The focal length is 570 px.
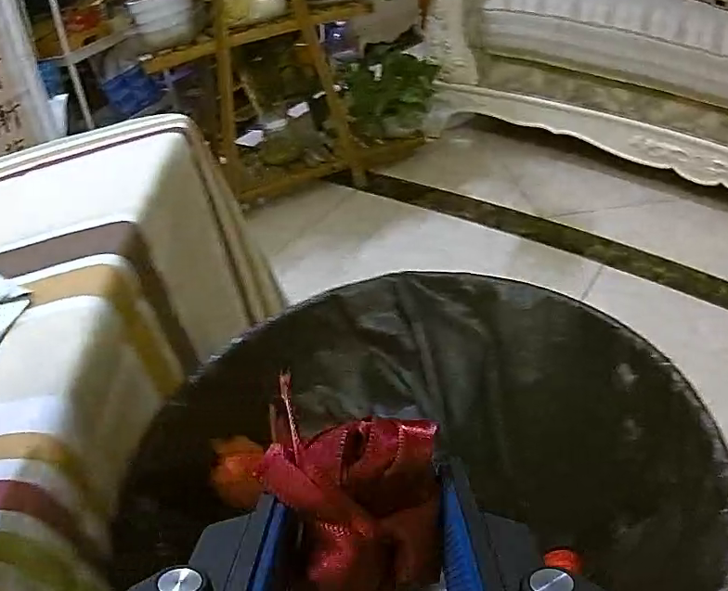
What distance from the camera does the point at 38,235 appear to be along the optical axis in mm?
293

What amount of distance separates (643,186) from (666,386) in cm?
133.7

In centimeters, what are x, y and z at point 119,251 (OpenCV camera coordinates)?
(-12.1, -2.3, 26.5)

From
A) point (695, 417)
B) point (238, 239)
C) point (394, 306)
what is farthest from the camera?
point (238, 239)

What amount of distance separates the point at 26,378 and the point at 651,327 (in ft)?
3.527

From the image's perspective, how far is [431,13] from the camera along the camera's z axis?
4.932 ft

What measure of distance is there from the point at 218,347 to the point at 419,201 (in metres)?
1.122

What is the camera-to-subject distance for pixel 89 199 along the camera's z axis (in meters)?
0.315

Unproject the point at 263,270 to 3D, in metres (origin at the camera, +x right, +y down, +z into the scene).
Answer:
(-0.088, -0.022, 0.495)

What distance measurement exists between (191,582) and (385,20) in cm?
270.6

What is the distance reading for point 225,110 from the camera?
1.260 metres

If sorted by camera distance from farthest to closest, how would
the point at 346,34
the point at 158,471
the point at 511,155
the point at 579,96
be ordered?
the point at 346,34
the point at 511,155
the point at 579,96
the point at 158,471

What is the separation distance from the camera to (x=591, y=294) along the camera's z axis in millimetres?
1109

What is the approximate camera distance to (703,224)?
124.3 cm

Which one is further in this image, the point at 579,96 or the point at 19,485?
the point at 579,96

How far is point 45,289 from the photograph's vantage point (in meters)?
0.246

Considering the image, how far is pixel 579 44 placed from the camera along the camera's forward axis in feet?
4.079

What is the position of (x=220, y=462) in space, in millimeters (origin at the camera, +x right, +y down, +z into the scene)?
(-74, 86, 281)

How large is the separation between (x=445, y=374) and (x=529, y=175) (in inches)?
50.81

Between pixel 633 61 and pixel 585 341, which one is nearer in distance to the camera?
pixel 585 341

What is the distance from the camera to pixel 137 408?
0.820ft

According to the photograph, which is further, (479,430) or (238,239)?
(238,239)
